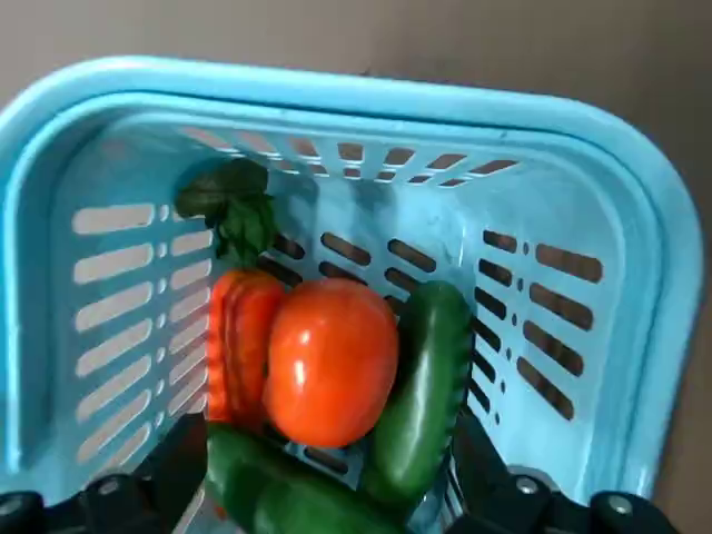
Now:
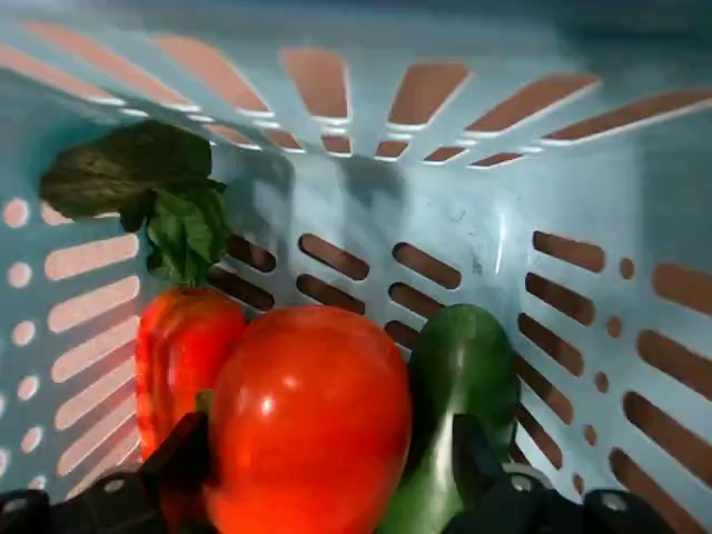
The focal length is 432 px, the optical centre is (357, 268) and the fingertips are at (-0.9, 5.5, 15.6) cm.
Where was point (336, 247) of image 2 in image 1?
[347, 242]
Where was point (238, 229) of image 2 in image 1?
[278, 228]
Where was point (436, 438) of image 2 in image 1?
[417, 370]
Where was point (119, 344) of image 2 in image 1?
[201, 304]
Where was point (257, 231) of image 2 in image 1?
[290, 231]
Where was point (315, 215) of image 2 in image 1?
[333, 219]
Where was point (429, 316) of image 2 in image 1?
[412, 291]
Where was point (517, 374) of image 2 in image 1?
[473, 329]
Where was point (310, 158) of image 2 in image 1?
[331, 180]
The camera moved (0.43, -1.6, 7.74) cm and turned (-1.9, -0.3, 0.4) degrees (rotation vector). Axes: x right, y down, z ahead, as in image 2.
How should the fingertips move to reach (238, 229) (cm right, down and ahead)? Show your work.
In image 1: (278, 228)
Lens distortion: small
With the camera's turn undone = (278, 228) rotated by (1.9, 0.3, -0.4) degrees = (280, 214)
Disparity in x = 280 - 238 = 42 px
Pixels from centre = 280 - 357 = -77 px
Depth = (focal length × move right - pixels from centre × move ahead) / disparity = (432 × 0.43 - (-77) × 7.74) / 42 = (185.76 - (-595.98)) / 42 = 781.74 / 42 = 18.6 cm
Right of the camera = (x - centre x) × depth / focal length = (238 - 357) × 18.6 / 432 = -5.1 cm
Down from the camera = (y - centre y) × depth / focal length = (229 - 268) × 18.6 / 432 = -1.7 cm
Offset = (right, down, depth) - fingertips = (-5.1, -1.7, 18.6) - (-0.9, 5.5, 15.6) = (-4.2, -7.2, 3.0) cm
Between the fingers? no
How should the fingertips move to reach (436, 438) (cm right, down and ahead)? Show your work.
In image 1: (417, 370)
Lens distortion: small
With the camera's turn undone = (417, 370) rotated by (1.9, 0.3, -0.4) degrees = (420, 355)
Disparity in y = 355 - 438 = -83 px
Pixels from centre = 355 - 268 = 87 px
Depth = (focal length × move down - pixels from centre × move ahead) / disparity = (432 × (-1.6) - 87 × 7.74) / (-83) = (-691.2 - 673.38) / (-83) = -1364.58 / (-83) = 16.4 cm
Right of the camera = (x - centre x) × depth / focal length = (436 - 357) × 16.4 / 432 = 3.0 cm
Down from the camera = (y - centre y) × depth / focal length = (438 - 268) × 16.4 / 432 = 6.5 cm
Offset = (right, down, depth) - fingertips = (3.0, 6.5, 16.4) - (-0.9, 5.5, 15.6) = (3.9, 1.0, 0.8) cm
Between the fingers? maybe
